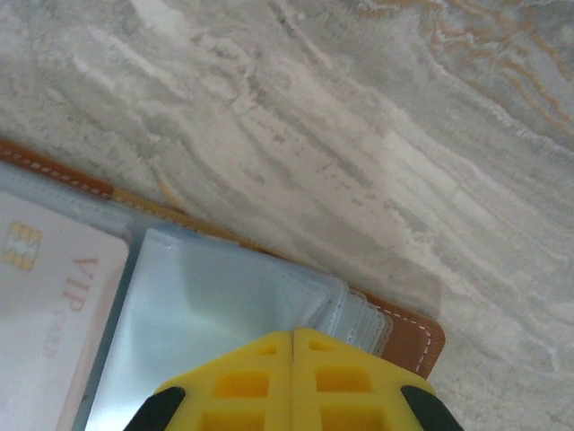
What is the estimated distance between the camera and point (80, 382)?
93 mm

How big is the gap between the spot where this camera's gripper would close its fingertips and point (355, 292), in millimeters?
24

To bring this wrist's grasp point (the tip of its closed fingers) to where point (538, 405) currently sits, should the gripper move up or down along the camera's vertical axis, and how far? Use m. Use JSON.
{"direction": "down", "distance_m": 0.021}

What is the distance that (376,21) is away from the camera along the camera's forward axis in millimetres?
92

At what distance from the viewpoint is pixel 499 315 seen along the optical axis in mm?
100

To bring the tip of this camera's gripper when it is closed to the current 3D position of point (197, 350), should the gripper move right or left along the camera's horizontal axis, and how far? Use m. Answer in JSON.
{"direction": "left", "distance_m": 0.026}

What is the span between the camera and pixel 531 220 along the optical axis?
96 millimetres

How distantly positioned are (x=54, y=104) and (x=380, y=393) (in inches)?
4.32

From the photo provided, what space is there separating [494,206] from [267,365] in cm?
7.4

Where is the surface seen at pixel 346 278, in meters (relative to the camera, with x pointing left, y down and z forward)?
(-0.017, 0.018, 0.101)

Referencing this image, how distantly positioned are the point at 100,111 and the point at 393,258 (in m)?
0.092

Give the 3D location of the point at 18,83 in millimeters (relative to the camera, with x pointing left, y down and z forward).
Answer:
(76, -37, 97)

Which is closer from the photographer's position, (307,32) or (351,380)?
(351,380)

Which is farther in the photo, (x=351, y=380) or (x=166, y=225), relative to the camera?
(x=166, y=225)

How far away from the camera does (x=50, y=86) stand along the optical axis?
0.097 meters

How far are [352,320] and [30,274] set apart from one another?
8.6 centimetres

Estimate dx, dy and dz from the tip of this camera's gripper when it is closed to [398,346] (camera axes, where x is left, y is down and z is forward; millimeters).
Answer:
(-31, 2, 7)

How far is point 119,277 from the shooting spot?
0.089 m

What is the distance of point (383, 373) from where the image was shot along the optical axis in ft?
0.223

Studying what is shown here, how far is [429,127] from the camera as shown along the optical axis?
0.310ft

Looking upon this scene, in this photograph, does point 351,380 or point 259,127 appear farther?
point 259,127

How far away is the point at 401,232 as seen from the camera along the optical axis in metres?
0.098

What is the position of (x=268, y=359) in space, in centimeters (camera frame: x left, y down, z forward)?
(0.4, 3.1, 7.5)

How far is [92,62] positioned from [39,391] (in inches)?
3.56

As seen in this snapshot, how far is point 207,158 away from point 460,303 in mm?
83
